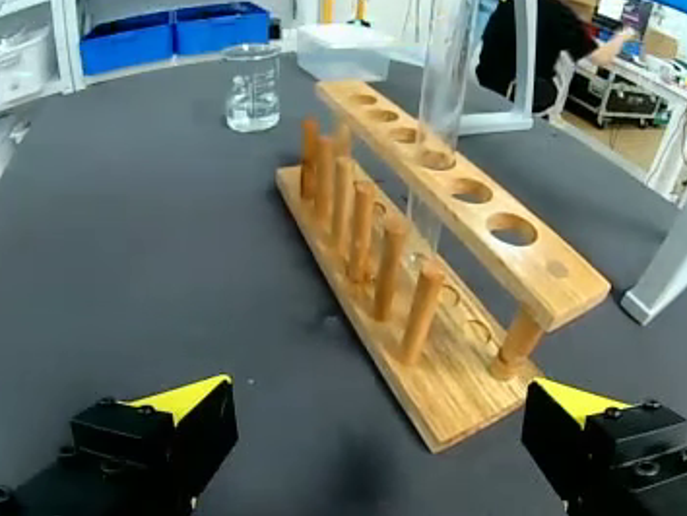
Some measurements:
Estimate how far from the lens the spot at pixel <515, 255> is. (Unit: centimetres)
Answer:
14.5 centimetres
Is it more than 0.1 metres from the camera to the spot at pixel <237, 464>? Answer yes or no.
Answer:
Yes
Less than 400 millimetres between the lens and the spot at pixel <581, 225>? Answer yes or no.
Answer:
Yes
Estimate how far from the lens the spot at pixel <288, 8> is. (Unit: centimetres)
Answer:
202.2 centimetres
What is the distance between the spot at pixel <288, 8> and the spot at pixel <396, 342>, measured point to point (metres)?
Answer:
2.363 metres
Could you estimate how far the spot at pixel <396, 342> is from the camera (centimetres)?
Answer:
20.0 centimetres
